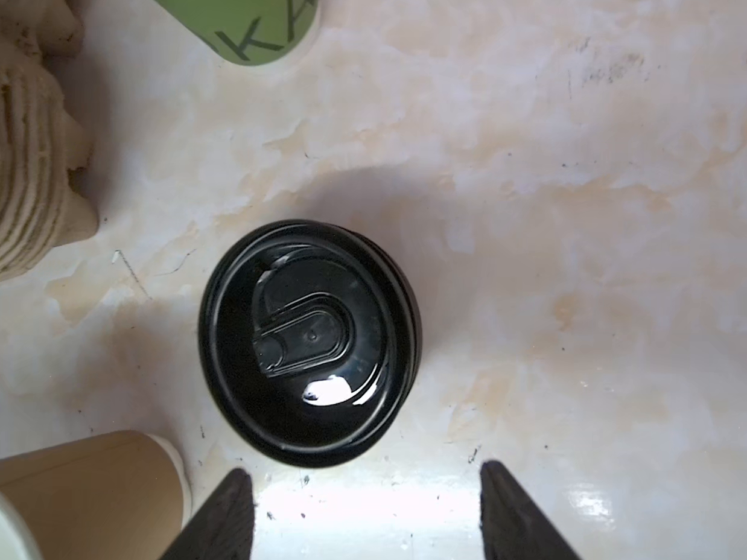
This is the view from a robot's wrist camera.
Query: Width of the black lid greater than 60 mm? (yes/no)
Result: yes
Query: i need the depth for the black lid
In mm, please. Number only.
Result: 184
